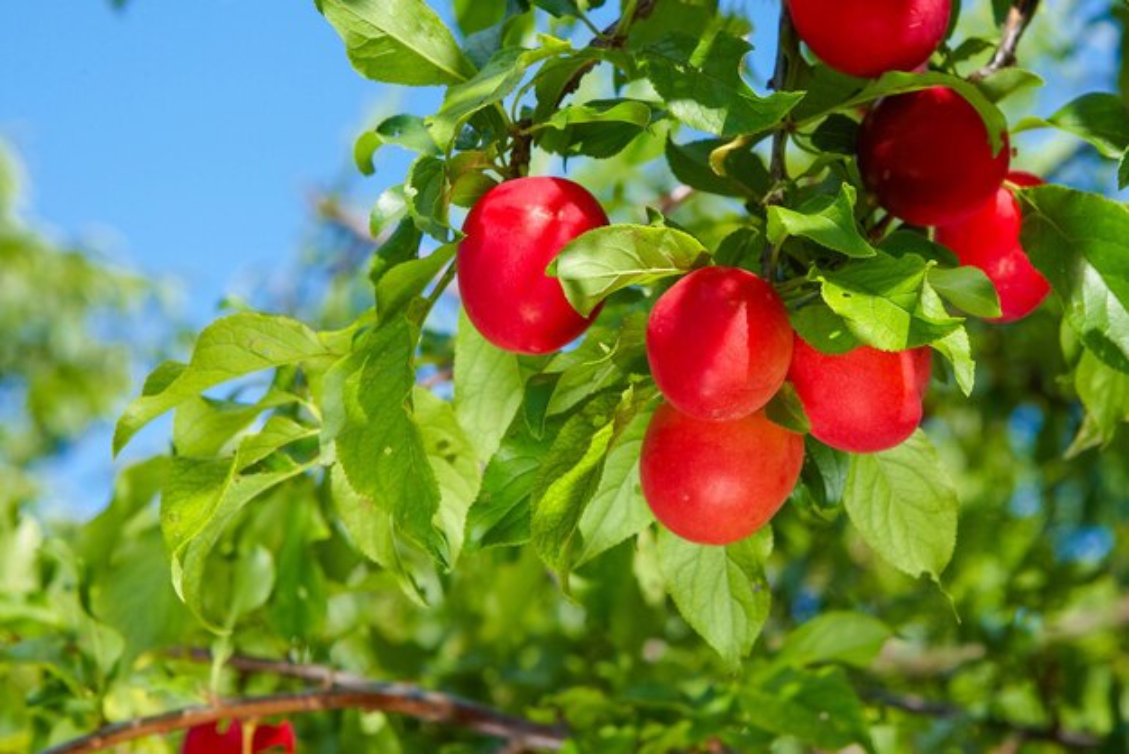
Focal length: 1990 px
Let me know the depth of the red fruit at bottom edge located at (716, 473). 442 mm.
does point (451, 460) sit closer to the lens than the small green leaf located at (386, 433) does no
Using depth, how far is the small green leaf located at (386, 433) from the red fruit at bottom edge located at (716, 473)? roughly 74 mm
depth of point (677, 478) 444 mm, roughly.
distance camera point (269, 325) The depth is 480 mm.
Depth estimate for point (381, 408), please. Estimated at 433 mm.
